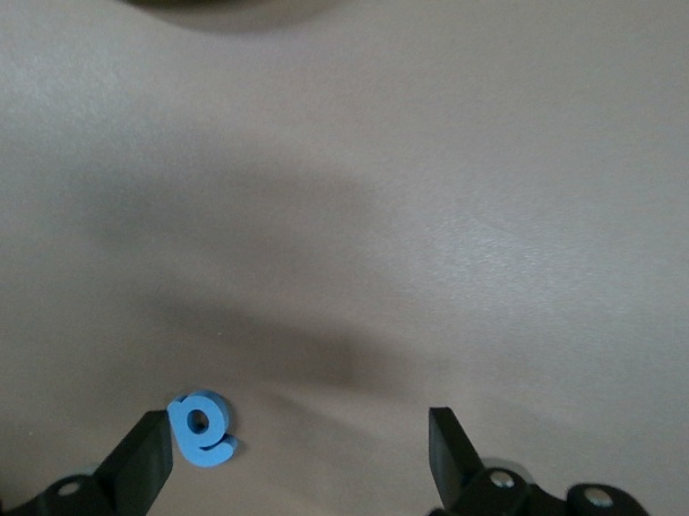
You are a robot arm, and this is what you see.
range to the lone blue letter seen at (203,426) from gripper tips (cm): 6.2
